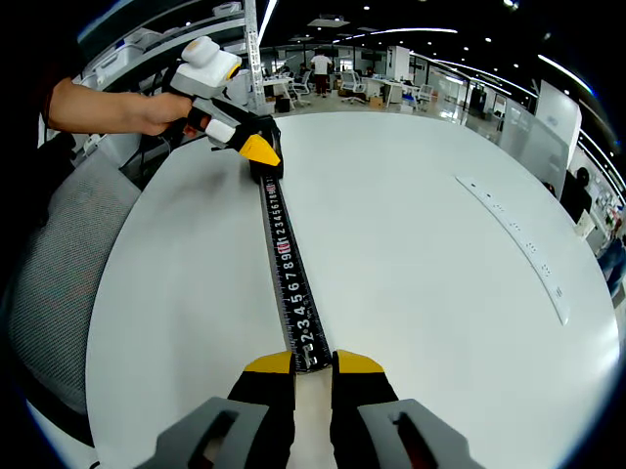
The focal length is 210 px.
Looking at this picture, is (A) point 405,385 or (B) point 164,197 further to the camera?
(B) point 164,197

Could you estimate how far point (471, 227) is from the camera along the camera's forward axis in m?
0.209

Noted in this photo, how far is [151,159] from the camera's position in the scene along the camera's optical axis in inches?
31.62

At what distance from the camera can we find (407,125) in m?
0.473

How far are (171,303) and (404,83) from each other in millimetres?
5464

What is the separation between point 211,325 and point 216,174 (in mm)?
255

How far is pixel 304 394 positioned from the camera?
0.114 m

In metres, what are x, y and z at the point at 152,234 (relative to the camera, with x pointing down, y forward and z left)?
(-0.020, 0.215, 0.219)

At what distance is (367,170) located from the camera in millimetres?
284

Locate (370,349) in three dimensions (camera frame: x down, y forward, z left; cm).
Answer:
(7.2, 13.3, -4.0)

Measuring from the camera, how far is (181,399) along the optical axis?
102mm

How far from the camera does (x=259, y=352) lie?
133 mm

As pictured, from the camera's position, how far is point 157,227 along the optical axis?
22.4 centimetres

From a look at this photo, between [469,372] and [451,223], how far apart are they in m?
0.173

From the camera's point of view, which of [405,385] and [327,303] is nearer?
[405,385]

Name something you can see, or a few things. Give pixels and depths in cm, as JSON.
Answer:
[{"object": "thin dark blade", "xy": [290, 284], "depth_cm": 14.1}]

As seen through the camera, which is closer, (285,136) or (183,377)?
(183,377)

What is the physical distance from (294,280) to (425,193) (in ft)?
0.726
